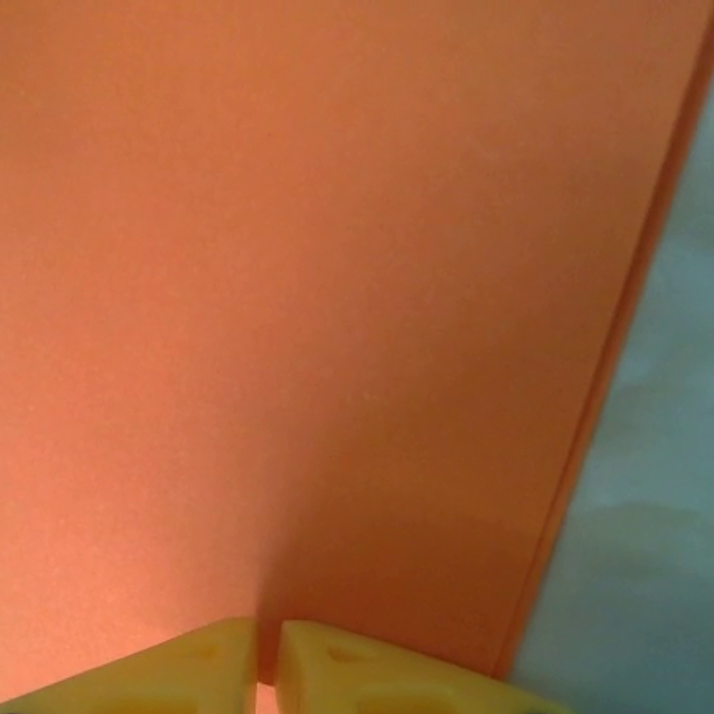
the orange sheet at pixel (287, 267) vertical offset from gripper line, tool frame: up by 5.5 cm
